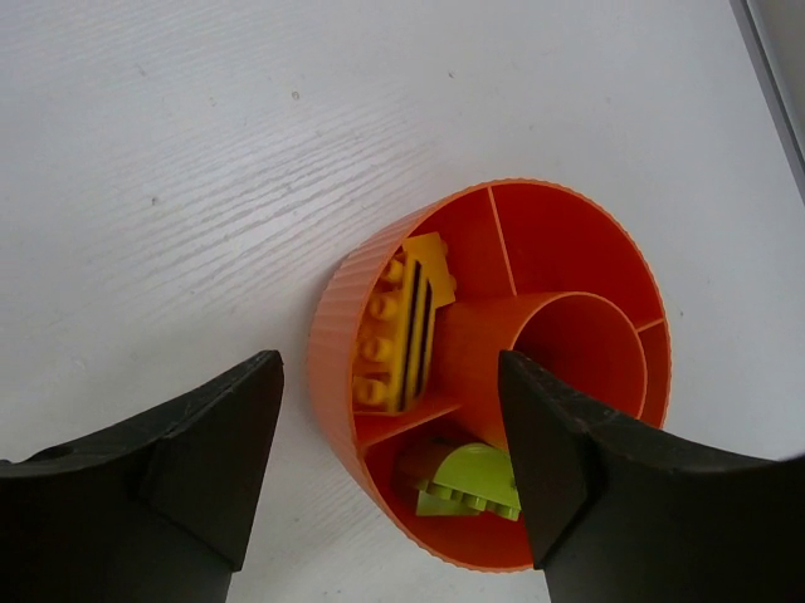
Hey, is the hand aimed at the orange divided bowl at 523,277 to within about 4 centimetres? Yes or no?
No.
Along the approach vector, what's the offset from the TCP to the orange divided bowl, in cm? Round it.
Around 9 centimetres.
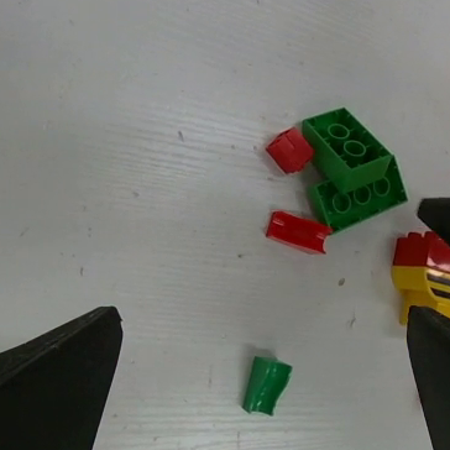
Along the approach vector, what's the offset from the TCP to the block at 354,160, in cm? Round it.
Around 14 centimetres.
